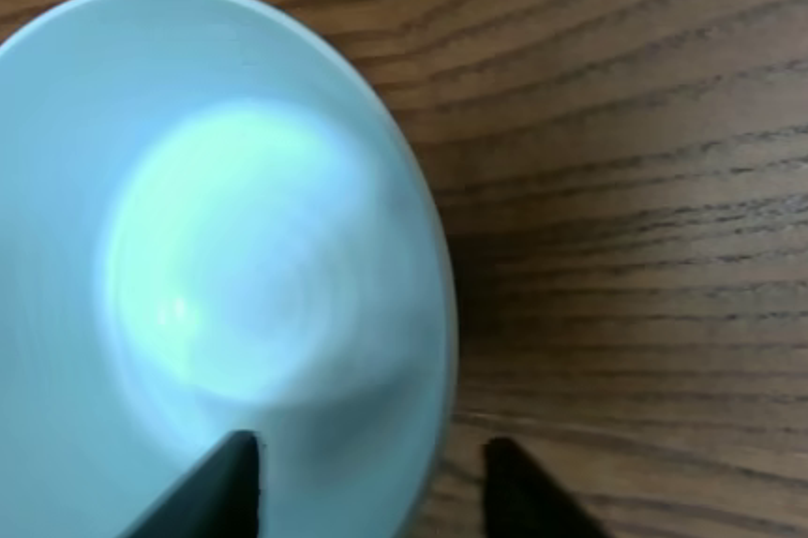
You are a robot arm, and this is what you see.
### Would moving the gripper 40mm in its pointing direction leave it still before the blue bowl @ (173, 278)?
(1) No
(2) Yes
(2) Yes

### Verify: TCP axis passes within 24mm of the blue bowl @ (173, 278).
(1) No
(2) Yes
(1) No

